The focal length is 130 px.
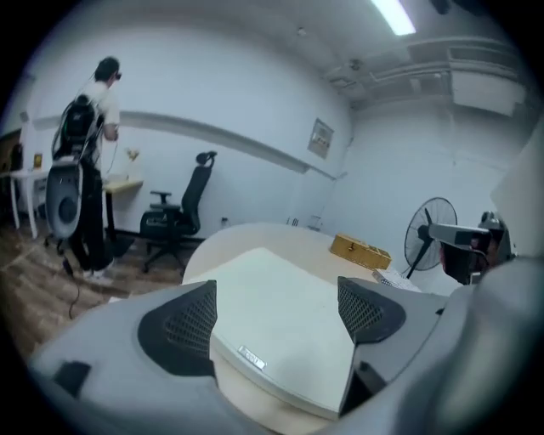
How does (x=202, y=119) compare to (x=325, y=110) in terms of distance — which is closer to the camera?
(x=202, y=119)

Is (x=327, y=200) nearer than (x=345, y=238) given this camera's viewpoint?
No

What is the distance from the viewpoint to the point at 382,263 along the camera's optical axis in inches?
19.52

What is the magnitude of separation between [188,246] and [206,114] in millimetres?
1625

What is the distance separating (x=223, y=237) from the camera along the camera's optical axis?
466mm

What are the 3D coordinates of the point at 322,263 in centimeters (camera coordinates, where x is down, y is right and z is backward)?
(17.5, 18.1, -45.6)

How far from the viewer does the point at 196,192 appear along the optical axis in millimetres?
1056

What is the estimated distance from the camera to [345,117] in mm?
1826

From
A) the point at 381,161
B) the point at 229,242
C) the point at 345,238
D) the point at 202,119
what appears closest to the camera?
the point at 229,242

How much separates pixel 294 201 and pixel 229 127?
1.39m

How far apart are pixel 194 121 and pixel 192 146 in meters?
0.28

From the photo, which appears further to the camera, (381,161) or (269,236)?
(381,161)

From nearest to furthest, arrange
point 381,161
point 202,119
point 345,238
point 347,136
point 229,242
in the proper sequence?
point 229,242 → point 345,238 → point 202,119 → point 381,161 → point 347,136

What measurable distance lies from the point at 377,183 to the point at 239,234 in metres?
2.07

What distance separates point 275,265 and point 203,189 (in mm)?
1027

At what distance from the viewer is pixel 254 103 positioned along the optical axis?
3.955ft

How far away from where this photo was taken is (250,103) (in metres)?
1.19

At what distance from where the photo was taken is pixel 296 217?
213.5cm

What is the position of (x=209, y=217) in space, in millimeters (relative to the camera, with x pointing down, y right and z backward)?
(-8, -852, -1570)

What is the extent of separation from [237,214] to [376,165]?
2232 millimetres

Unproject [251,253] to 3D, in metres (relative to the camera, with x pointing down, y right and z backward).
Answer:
(0.116, -0.077, -0.402)

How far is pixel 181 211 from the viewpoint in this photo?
1294 mm

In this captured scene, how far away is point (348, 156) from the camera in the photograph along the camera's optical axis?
203.8 centimetres
